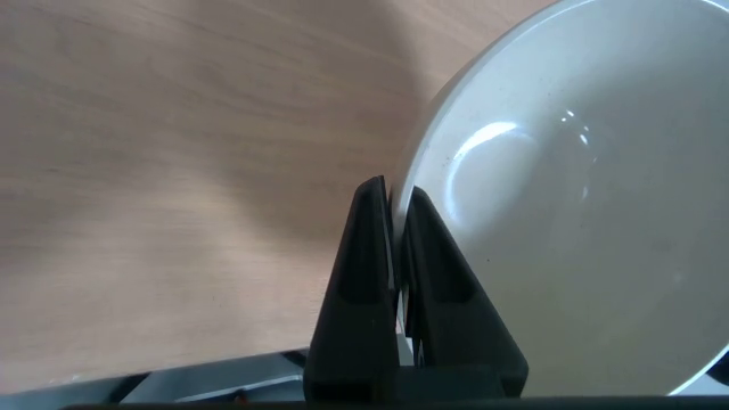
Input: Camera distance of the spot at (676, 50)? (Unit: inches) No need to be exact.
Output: The depth is 5in.
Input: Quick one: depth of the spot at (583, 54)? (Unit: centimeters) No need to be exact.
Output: Close to 13cm.
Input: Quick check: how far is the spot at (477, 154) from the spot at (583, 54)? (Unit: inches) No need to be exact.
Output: Close to 2in.
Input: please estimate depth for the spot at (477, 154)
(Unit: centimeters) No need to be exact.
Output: I'd say 15cm.
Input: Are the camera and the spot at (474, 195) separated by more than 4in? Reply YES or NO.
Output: YES
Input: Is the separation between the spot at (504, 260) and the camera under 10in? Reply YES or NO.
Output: YES
